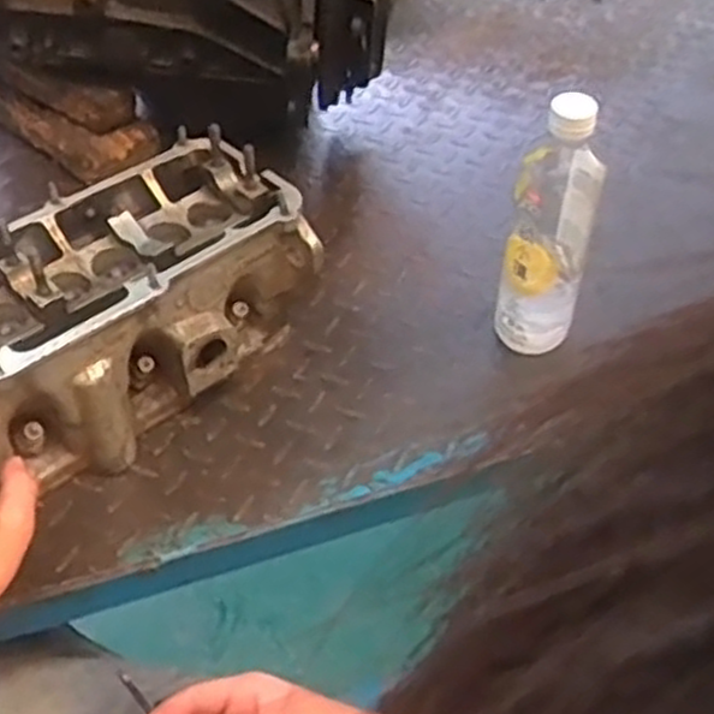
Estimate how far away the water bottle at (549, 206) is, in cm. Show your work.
Edges: (581, 92), (521, 354)
Actual size ~ 20.4 cm
Size in the image = sqrt((581 - 521)**2 + (354 - 92)**2) = 269 px
Focal length ~ 890 px
Depth = focal length * actual size / size in the image = 890 * 20.4 / 269 = 67.5 cm
